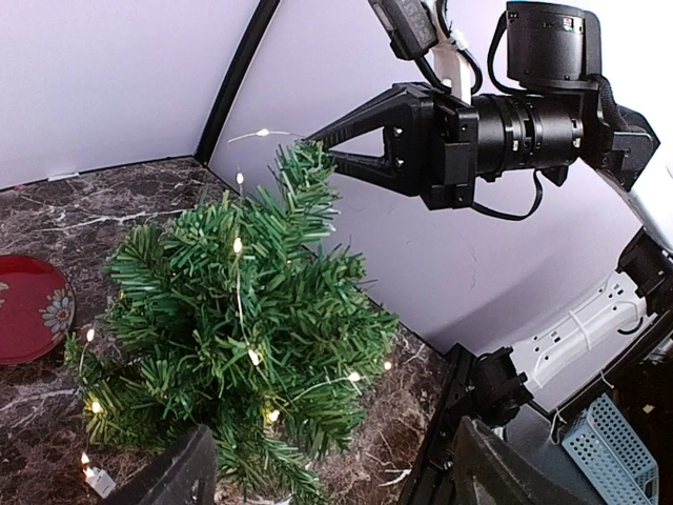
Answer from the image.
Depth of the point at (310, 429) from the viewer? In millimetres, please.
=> It's about 182 millimetres away.
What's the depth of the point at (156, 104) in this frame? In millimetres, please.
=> 621 millimetres from the camera.
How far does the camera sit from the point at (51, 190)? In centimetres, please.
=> Somewhere near 46 centimetres.
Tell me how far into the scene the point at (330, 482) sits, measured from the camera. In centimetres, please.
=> Estimated at 34 centimetres.
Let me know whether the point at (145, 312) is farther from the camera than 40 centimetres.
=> no
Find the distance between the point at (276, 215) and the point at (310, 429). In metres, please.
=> 0.12 metres
